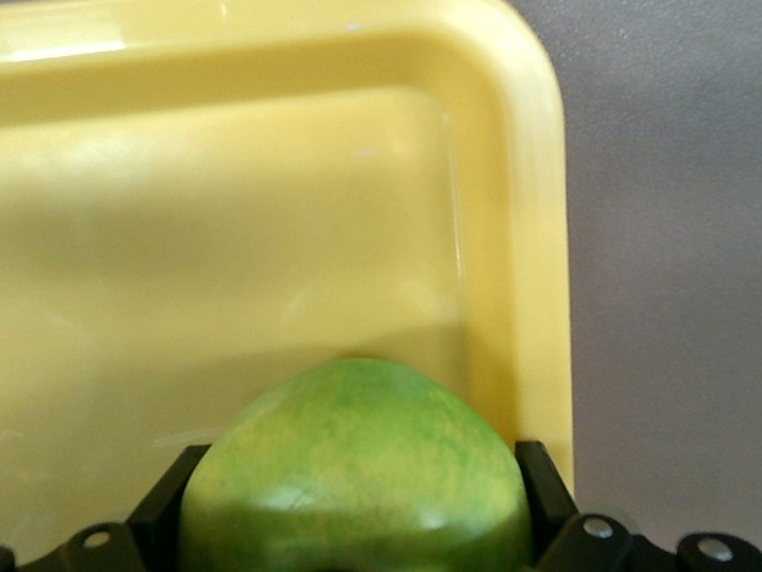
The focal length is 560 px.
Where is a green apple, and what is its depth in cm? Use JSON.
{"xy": [359, 483], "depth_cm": 10.8}
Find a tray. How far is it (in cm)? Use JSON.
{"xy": [215, 188], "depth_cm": 15.5}
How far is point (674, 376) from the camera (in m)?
0.173
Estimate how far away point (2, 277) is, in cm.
16.0
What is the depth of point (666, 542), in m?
0.187
